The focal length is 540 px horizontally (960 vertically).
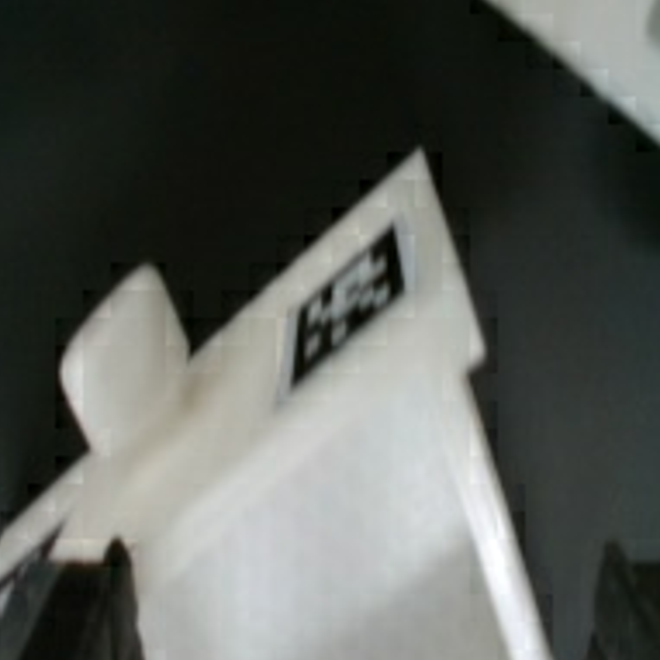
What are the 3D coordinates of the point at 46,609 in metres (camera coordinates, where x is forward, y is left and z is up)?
(0.074, 0.038, -0.021)

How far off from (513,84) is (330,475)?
0.206 ft

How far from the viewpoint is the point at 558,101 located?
0.358 feet

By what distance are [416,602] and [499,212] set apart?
5.8 cm

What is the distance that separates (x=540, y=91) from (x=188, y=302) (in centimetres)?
7.8

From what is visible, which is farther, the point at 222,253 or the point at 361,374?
the point at 222,253

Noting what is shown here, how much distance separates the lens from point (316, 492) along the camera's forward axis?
0.130m

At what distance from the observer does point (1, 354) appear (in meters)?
0.125

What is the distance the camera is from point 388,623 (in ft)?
0.451

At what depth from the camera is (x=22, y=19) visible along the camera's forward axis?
0.108 meters

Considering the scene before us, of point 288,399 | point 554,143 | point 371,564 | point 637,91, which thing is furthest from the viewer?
point 371,564

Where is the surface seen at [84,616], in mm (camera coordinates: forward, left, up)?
(73, 32, -21)

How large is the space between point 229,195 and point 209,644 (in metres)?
0.066

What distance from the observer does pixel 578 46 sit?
0.065 meters

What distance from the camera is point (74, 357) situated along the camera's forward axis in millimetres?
101

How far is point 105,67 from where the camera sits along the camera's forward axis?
11.0cm

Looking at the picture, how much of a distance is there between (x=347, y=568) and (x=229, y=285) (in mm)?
49

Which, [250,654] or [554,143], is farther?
[250,654]

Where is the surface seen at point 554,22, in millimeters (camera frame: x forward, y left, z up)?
(69, -29, 22)

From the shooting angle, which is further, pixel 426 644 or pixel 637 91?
pixel 426 644

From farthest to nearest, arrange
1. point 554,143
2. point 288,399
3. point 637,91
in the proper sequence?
point 554,143 > point 288,399 > point 637,91

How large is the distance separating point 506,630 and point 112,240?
0.293ft

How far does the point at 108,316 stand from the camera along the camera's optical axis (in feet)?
0.333
